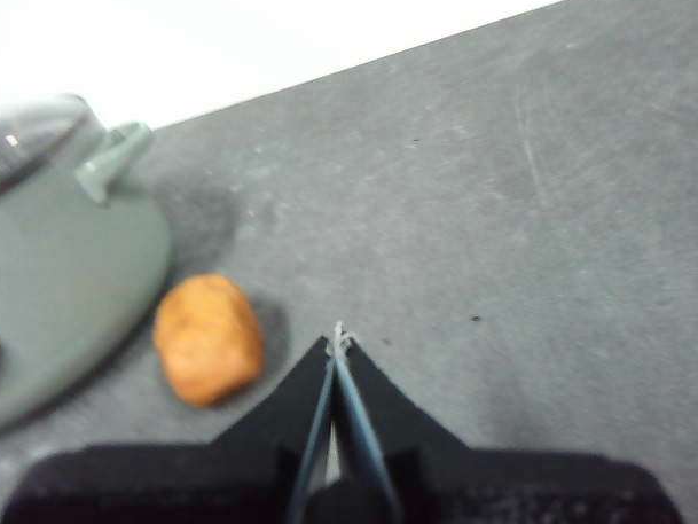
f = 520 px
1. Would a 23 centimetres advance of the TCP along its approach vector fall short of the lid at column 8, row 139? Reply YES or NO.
YES
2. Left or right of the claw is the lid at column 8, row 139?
Left
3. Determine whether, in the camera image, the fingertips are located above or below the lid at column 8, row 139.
Below
